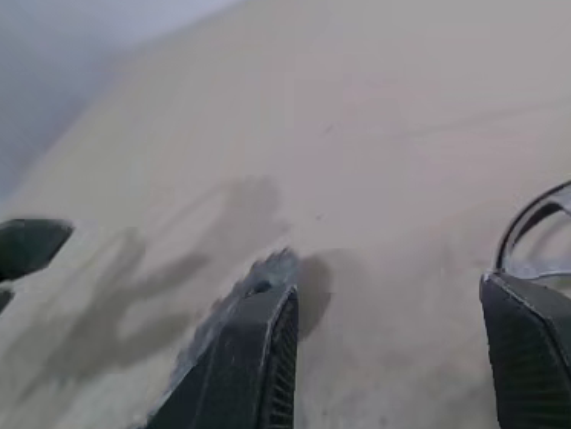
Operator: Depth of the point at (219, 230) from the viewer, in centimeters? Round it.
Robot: approx. 42 cm
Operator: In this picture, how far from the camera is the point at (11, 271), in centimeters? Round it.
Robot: approx. 33 cm
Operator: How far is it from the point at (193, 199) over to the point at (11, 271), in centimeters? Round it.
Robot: approx. 16 cm
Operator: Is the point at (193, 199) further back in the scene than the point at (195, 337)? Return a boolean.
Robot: true
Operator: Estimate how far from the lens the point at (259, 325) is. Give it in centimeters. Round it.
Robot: approx. 8 cm
